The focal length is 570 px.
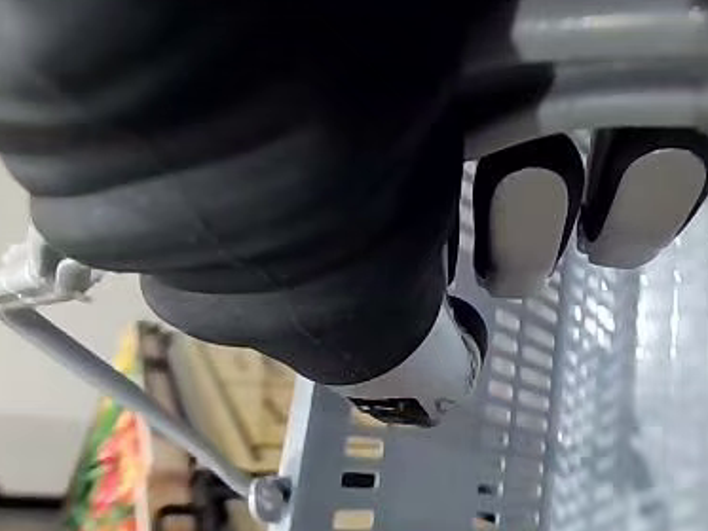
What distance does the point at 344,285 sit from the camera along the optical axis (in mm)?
67

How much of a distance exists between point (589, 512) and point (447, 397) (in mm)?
233

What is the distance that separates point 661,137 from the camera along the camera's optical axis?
0.083 m

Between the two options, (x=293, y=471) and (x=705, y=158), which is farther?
(x=293, y=471)

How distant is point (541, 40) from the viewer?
0.210 ft

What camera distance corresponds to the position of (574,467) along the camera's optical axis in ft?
0.955

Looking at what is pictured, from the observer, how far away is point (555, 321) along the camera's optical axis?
309mm

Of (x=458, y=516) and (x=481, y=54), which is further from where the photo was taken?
(x=458, y=516)

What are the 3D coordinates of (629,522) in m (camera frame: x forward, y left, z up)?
(0.266, -0.141, -0.131)

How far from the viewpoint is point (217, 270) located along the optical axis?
6.4 cm

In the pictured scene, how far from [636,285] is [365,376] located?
258 mm

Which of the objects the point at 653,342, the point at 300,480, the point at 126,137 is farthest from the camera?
the point at 653,342

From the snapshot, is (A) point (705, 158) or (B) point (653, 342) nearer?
(A) point (705, 158)

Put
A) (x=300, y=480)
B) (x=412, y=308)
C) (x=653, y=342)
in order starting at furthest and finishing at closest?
1. (x=653, y=342)
2. (x=300, y=480)
3. (x=412, y=308)

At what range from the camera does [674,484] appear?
256 millimetres

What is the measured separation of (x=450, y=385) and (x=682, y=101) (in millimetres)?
57

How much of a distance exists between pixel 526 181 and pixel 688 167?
2.6 cm

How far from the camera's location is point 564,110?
0.230ft

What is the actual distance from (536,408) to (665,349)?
73 millimetres

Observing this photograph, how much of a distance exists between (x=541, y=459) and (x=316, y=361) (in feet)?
0.829

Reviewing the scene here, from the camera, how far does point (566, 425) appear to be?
0.299 m

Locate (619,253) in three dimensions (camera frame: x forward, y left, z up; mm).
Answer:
(105, -50, 2)

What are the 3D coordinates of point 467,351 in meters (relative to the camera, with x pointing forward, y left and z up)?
(0.105, -0.021, -0.016)
